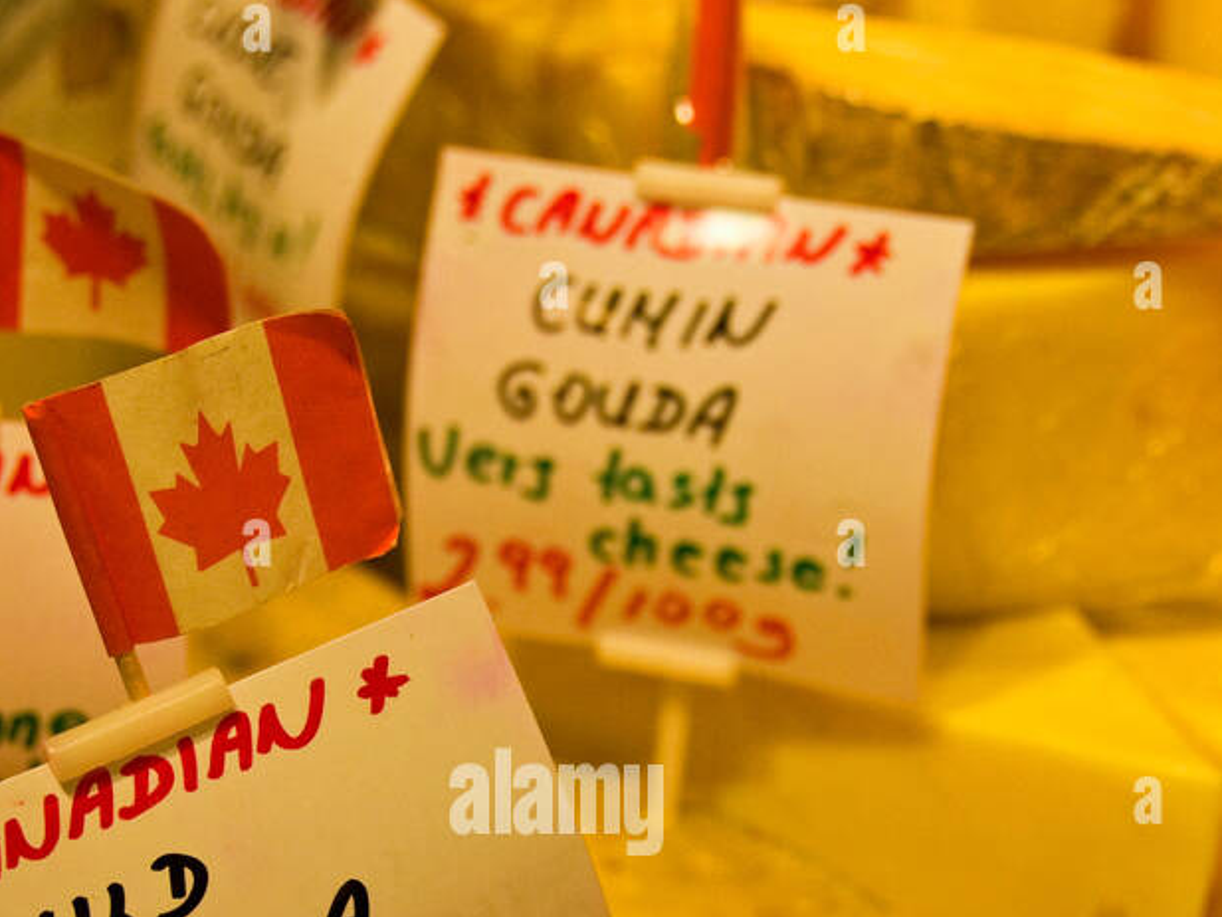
Prompt: Compared to 0.67 inches, is the canadian flag toothpick located at (218, 476) wider?
Response: yes

Prompt: How far does the camera sit from the canadian flag toothpick located at (218, 476) in inches? A rough figure will do. Reply in plain English.
Response: 14 inches from the camera.

